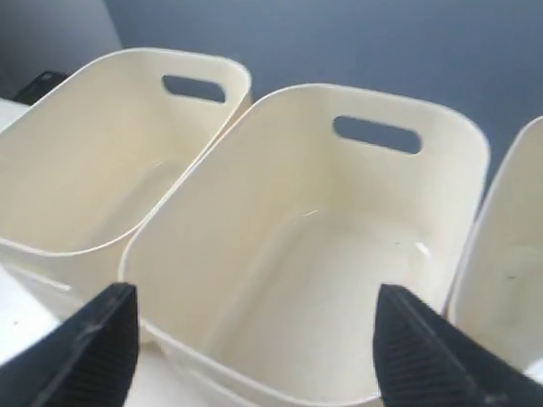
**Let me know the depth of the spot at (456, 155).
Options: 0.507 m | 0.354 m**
0.354 m

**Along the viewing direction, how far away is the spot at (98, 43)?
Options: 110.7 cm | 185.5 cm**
110.7 cm

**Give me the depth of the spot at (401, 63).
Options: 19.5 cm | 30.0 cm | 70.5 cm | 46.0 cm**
70.5 cm

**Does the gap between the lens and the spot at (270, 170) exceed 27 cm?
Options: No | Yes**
Yes

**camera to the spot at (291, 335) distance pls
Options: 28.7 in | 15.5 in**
15.5 in

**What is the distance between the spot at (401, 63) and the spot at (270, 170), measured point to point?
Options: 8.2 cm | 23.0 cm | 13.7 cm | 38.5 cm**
38.5 cm

